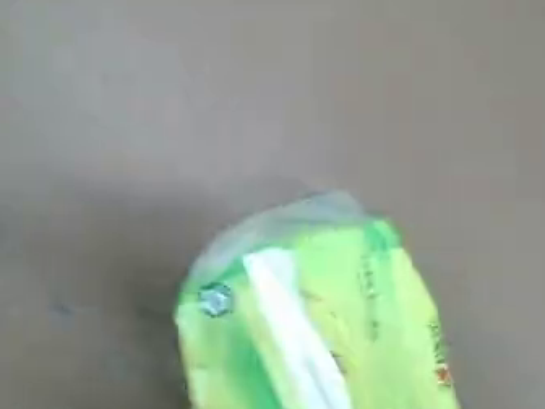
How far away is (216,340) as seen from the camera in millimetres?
257

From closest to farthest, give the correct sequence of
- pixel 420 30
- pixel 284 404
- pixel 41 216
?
pixel 284 404 < pixel 41 216 < pixel 420 30

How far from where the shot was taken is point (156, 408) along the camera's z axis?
11.50 inches

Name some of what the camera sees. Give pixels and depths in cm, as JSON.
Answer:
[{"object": "pack", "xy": [315, 382], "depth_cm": 24.5}]

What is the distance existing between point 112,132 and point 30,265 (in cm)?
7.1

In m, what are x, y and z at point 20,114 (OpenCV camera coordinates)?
(-0.112, -0.040, 0.283)

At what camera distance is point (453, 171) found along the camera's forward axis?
0.308 m

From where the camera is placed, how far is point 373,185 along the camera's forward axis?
0.303 meters

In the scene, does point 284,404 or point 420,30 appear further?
point 420,30

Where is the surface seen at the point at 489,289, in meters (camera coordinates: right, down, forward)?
(0.109, 0.043, 0.312)

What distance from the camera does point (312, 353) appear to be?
0.803ft

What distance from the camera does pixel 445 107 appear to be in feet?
1.007

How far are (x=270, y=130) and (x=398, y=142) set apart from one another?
0.063 m

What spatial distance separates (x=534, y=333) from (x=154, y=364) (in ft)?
0.627

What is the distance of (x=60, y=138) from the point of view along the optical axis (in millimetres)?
285

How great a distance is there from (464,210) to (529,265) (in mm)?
45

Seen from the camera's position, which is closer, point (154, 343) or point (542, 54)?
point (154, 343)

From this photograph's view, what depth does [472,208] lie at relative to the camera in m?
0.310
